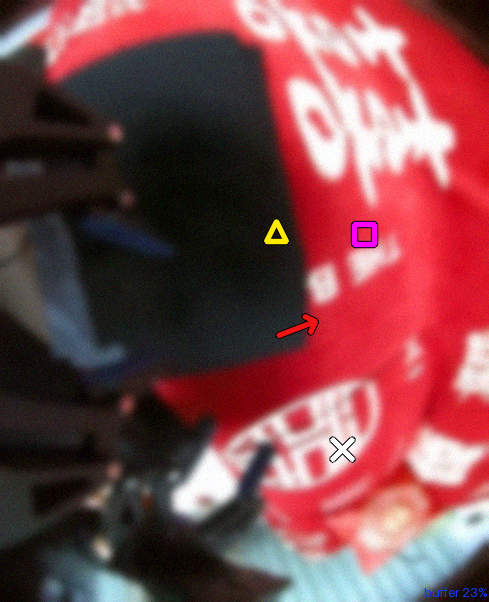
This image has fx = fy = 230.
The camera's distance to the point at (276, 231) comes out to 17.0 cm.
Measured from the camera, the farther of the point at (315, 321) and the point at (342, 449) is the point at (342, 449).
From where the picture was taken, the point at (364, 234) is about 22.4 cm away.
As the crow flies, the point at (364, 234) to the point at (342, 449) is 37.6 cm.
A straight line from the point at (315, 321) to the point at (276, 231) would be 11.1 cm long.
